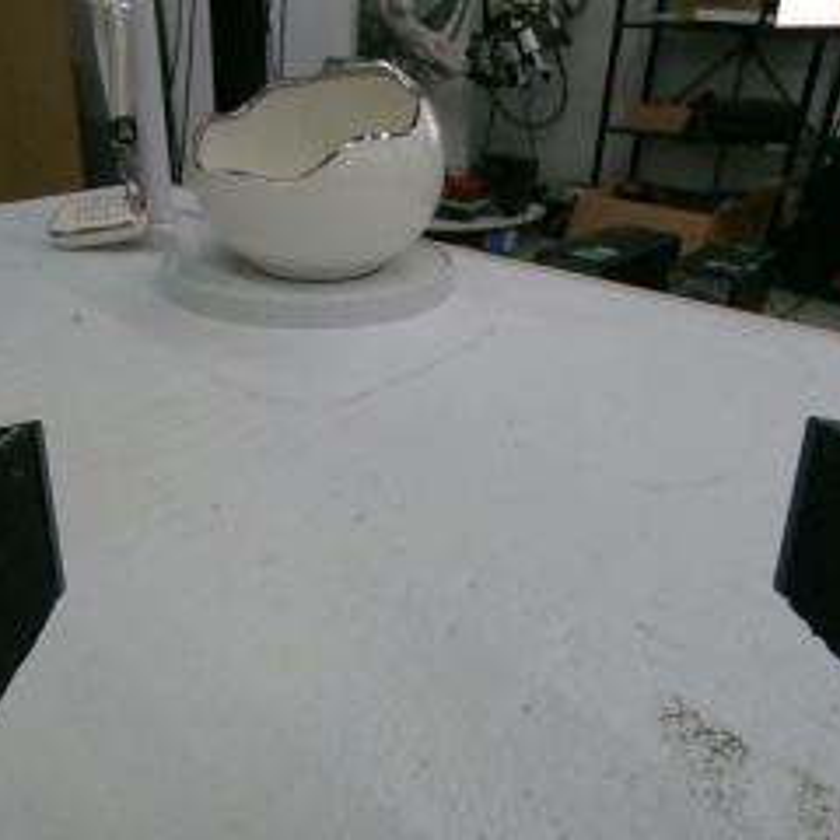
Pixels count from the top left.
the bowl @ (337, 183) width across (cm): 12.5
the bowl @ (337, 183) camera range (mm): 352
